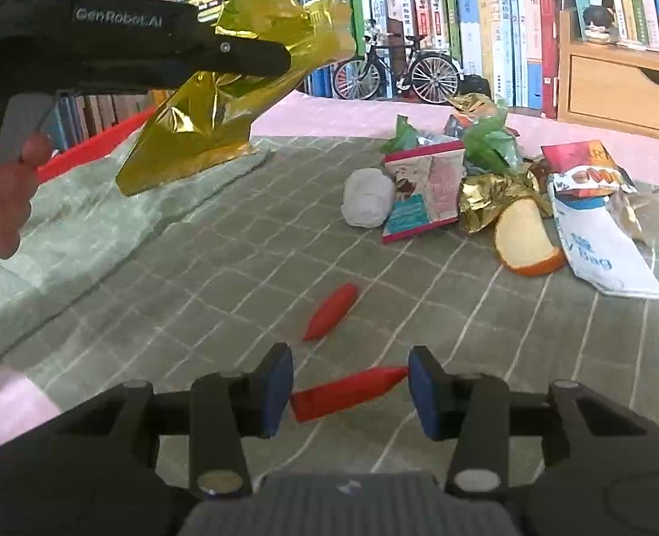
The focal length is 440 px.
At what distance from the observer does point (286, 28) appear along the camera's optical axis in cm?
20.3

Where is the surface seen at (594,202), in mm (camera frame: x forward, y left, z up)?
(256, -179, 43)

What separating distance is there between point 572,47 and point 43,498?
1.725 ft

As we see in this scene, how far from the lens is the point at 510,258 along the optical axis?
23.0 centimetres

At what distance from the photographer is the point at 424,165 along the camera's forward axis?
10.46 inches

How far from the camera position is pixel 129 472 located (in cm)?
5.7

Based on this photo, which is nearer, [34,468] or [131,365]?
[34,468]

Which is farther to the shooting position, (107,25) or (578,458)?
(107,25)

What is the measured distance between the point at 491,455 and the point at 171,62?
17.8cm

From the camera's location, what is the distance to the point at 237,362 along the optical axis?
0.690 ft

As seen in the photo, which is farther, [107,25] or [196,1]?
[196,1]

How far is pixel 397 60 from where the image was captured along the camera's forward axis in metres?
0.530

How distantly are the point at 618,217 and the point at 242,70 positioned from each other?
23.6 centimetres

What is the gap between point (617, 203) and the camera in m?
0.238

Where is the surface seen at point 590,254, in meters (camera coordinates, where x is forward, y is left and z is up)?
(0.209, -0.141, 0.006)

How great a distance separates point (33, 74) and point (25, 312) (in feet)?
0.682

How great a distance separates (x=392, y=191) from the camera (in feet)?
0.919
